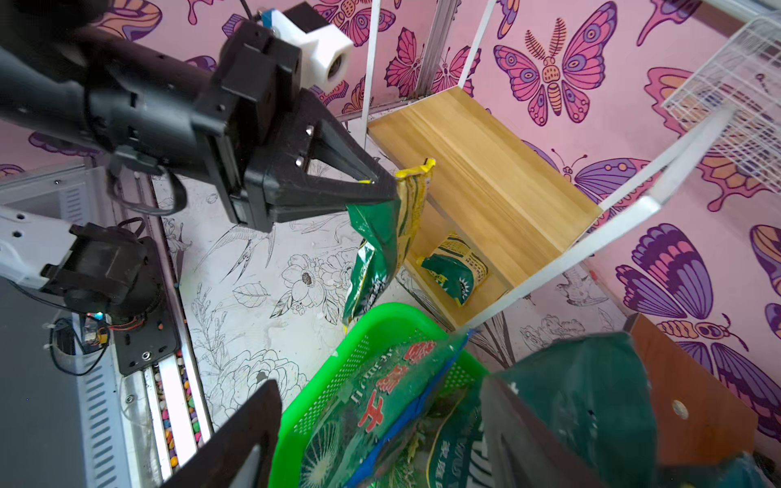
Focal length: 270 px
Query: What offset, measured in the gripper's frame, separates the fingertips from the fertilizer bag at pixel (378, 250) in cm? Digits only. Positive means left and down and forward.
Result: 0.5, 0.0, 9.8
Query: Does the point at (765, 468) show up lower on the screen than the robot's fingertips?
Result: yes
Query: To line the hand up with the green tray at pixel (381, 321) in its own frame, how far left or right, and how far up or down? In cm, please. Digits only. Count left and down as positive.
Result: 0.6, 17.5
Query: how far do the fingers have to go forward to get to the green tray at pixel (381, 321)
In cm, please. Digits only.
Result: 22.8
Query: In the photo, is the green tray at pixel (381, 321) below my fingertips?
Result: no
